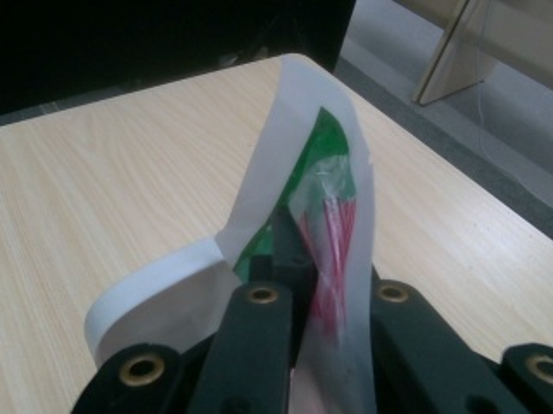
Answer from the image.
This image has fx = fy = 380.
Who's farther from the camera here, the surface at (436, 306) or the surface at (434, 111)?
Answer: the surface at (434, 111)
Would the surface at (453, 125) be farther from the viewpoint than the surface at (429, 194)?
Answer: yes
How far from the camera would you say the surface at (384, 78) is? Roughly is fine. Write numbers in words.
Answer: one hundred seventy-eight centimetres
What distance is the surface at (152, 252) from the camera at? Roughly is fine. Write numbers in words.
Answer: thirty-three centimetres
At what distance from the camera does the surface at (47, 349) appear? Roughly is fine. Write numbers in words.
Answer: twenty-seven centimetres
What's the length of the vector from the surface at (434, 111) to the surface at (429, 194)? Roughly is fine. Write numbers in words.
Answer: one hundred forty-one centimetres
